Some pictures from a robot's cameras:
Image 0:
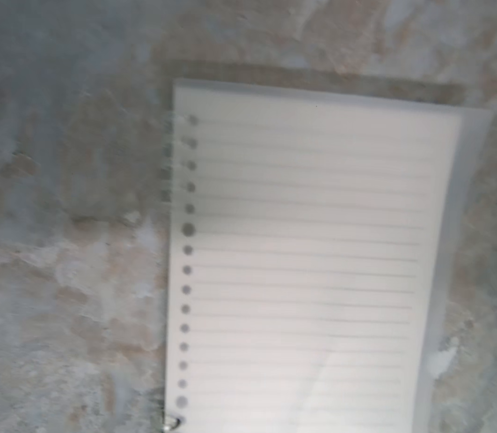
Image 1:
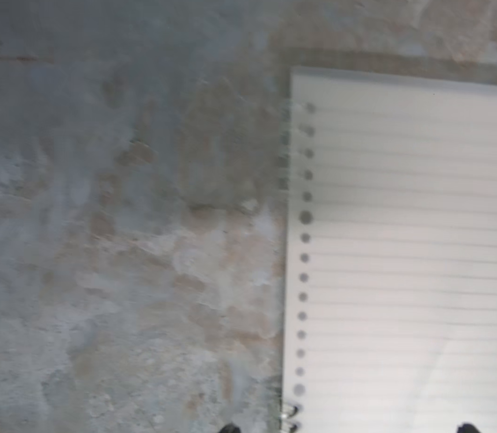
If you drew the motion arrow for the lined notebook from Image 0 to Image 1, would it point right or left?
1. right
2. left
1

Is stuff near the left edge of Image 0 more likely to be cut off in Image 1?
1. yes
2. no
2

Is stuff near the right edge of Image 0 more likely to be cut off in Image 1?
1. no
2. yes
2

